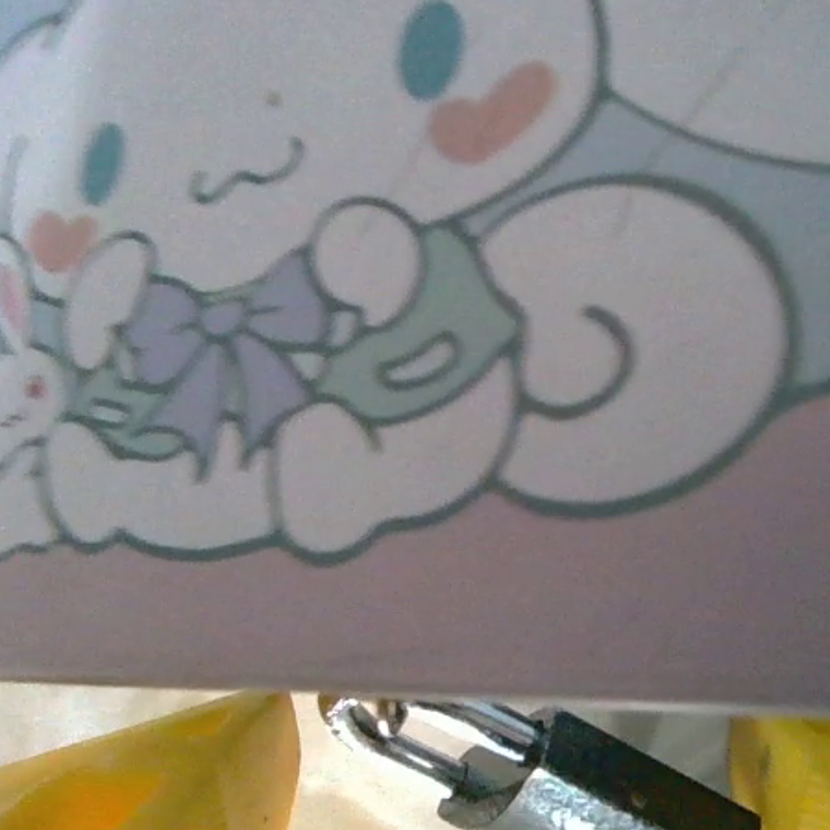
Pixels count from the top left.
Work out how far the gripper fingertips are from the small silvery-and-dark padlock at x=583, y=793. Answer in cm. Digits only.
1.3
